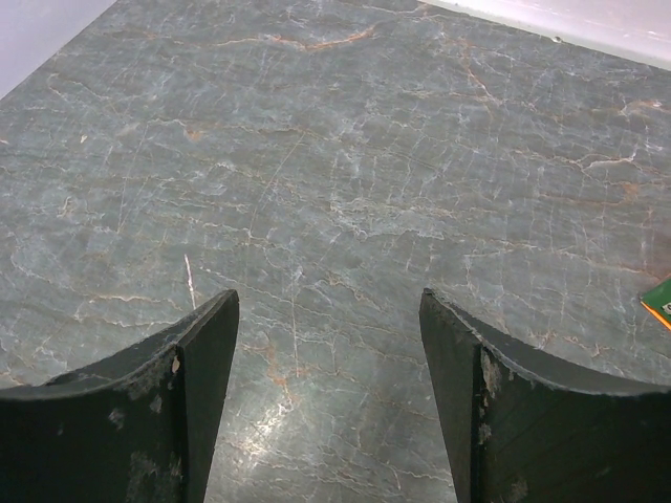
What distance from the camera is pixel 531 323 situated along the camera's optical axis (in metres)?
0.284

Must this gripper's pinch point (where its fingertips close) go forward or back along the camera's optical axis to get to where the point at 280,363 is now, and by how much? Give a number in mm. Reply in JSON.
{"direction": "forward", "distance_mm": 147}

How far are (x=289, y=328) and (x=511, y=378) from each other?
24.2 centimetres

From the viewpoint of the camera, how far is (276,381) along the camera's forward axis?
0.955ft

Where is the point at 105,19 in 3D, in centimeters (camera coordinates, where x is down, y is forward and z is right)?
(-29.6, 51.5, -29.0)

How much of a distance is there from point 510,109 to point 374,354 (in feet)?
0.820

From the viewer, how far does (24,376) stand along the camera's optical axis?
320 mm

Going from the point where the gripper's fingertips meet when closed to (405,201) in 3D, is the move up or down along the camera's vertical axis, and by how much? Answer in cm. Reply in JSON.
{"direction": "up", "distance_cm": 6.0}

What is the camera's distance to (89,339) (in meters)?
0.326

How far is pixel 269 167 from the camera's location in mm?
374

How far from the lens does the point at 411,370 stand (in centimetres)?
28.1

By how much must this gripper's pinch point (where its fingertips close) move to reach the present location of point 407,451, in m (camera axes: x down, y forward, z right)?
(0.109, 0.111, 0.049)

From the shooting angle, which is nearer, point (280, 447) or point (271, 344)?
point (280, 447)

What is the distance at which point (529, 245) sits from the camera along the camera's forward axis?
30.8cm

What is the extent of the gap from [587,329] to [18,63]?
68.0 centimetres

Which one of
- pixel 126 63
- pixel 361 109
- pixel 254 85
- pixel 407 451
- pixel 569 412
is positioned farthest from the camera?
pixel 126 63

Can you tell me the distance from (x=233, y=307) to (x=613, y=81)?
1.311ft

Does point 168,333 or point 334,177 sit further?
point 334,177

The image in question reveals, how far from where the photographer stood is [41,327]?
33.7 centimetres

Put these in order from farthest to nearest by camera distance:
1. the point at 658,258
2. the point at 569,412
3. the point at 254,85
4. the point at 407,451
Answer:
the point at 254,85 > the point at 658,258 > the point at 407,451 > the point at 569,412

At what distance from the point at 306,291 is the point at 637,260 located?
0.243 metres

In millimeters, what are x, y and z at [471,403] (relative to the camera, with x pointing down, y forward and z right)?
(36, 97, 33)

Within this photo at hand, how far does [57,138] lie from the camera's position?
43.3 cm

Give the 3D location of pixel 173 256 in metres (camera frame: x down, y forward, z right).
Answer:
(0.004, 0.348, -0.136)

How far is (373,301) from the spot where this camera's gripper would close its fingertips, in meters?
0.161

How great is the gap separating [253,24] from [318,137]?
0.194 m

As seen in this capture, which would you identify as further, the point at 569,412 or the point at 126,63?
the point at 126,63
